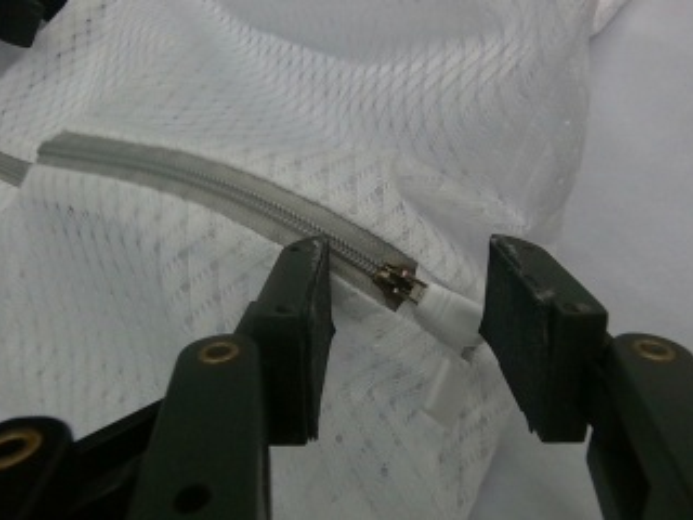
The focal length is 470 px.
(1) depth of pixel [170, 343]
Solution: ~16.1 centimeters
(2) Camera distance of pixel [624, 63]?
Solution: ~16.6 centimeters
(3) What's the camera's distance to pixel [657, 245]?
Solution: ~13.2 centimeters
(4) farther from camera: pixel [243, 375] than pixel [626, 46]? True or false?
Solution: False
